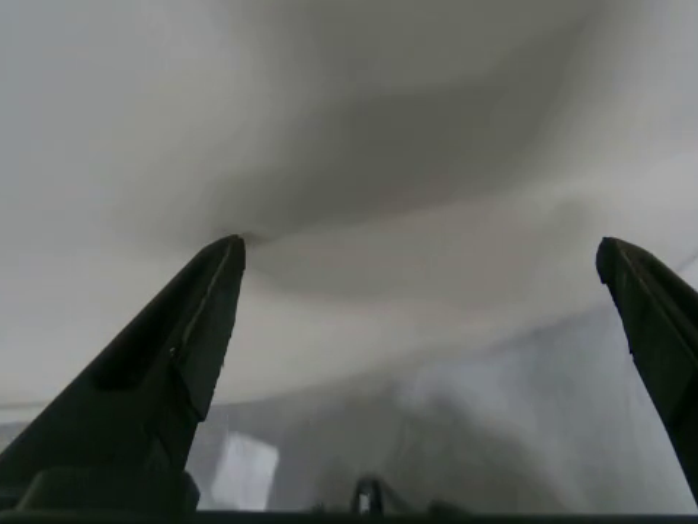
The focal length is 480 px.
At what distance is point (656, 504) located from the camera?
0.525 metres

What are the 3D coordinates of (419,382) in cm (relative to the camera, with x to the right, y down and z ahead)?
(10.1, 17.1, 67.1)

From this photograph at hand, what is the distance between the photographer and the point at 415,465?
652mm

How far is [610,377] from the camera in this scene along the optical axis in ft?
1.863

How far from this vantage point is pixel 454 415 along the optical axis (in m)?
0.643

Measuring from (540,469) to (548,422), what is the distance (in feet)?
0.194

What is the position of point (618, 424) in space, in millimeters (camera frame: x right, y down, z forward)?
(332, 200, 557)

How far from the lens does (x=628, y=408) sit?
1.819 feet

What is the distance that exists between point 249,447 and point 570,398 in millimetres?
489

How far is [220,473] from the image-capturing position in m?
0.778

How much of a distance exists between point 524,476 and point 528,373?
0.130 meters

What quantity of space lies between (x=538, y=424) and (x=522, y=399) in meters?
0.036

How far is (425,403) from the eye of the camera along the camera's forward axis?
663mm

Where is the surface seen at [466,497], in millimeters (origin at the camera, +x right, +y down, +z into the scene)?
(155, 310, 616)

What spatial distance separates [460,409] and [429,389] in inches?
1.98

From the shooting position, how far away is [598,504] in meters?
0.548

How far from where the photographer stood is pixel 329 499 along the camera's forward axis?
69.3 centimetres

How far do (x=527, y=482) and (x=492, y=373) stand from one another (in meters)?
0.141
